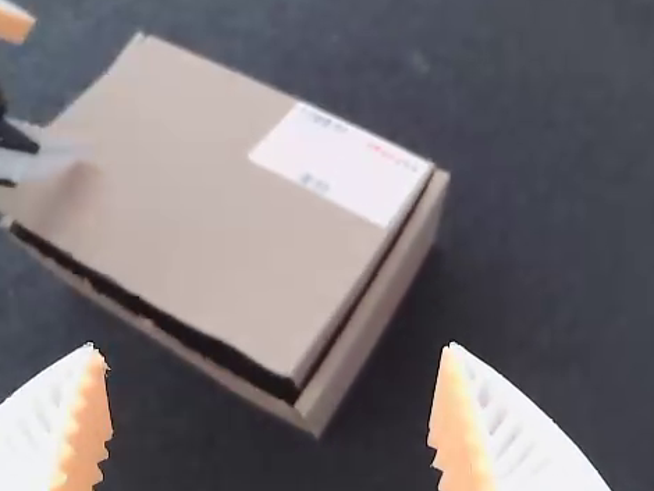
Prompt: the depth at the box?
Options: 0.329 m | 0.478 m
Response: 0.329 m

Prompt: Actual length of the white rectangular label, please.
Options: 0.072 m | 0.048 m | 0.033 m | 0.106 m
Response: 0.072 m

Prompt: Work out how far the white rectangular label is from the camera's viewpoint.
Options: 0.339 m | 0.167 m
Response: 0.339 m

Prompt: Estimate the distance that separates the white rectangular label at (329, 156) and the box at (245, 226).
Options: 0.089 m | 0.015 m | 0.027 m | 0.049 m
Response: 0.049 m

